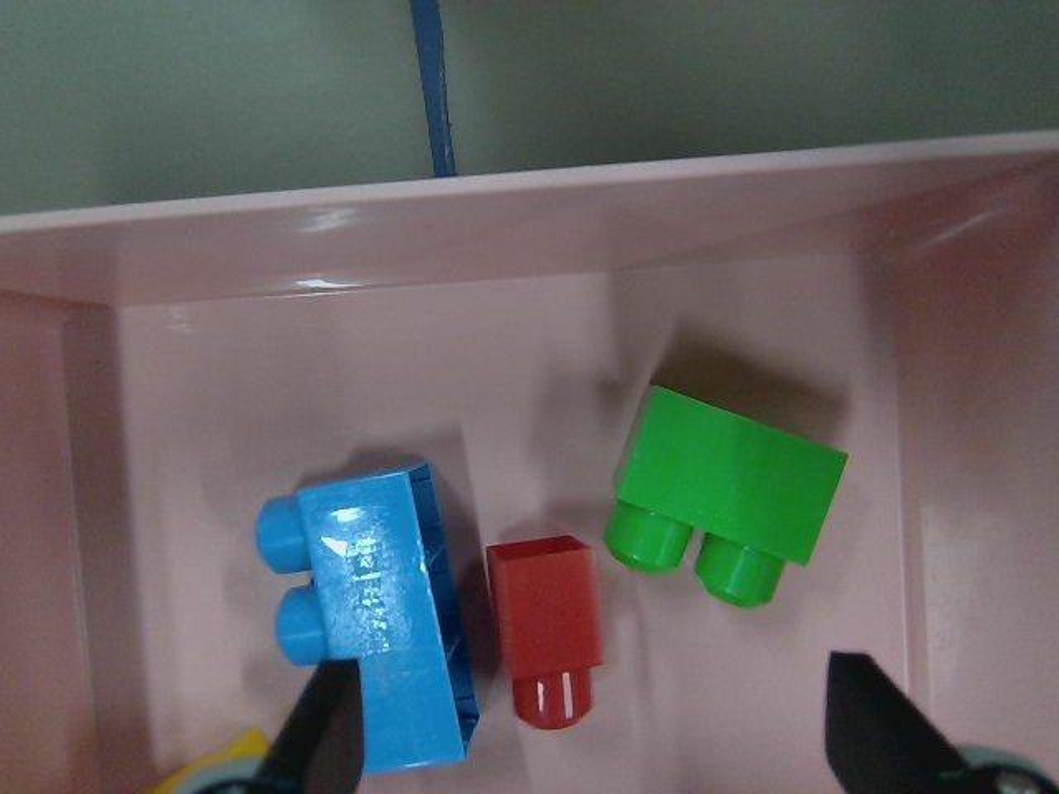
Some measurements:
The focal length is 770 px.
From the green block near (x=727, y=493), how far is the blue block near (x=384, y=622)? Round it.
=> 12 cm.
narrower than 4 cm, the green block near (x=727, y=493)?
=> Nope.
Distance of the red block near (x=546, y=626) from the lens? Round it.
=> 24 cm.
